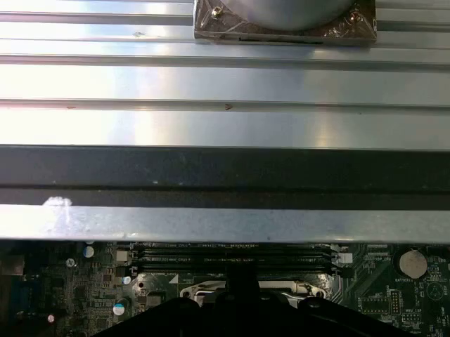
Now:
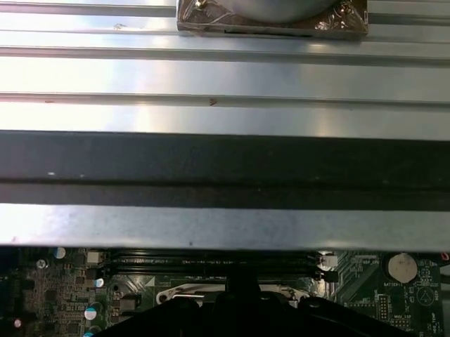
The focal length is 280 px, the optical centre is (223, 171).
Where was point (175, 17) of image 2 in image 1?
[192, 25]
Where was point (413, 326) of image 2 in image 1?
[423, 319]
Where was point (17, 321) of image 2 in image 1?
[50, 317]
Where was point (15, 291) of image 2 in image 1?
[46, 288]
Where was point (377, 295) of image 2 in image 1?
[389, 290]
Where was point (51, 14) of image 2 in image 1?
[73, 23]
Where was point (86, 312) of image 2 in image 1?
[115, 308]
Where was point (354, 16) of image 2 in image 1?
[363, 24]
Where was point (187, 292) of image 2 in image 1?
[209, 288]
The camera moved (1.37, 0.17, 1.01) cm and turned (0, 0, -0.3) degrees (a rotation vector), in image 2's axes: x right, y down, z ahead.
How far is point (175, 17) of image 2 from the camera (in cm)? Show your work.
In image 1: (192, 25)
Lens distortion: small
Corrected for the turn = (192, 25) rotated by (0, 0, 0.3) degrees = (193, 25)
Disparity in x = 193 - 175 = 18 px
Pixels from centre = 193 - 223 = -30 px
Depth = (focal length × move right - pixels from centre × move ahead) / disparity = (280 × 1.37 - (-30) × 1.01) / 18 = (383.6 - (-30.3)) / 18 = 413.9 / 18 = 23.0 cm
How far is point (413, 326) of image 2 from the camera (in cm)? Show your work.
In image 1: (423, 319)
Lens distortion: small
Corrected for the turn = (423, 319) rotated by (0, 0, 0.3) degrees = (422, 320)
Disparity in x = 422 - 413 = 9 px, too small to triangulate
Depth by eye ≈ 18.6 cm
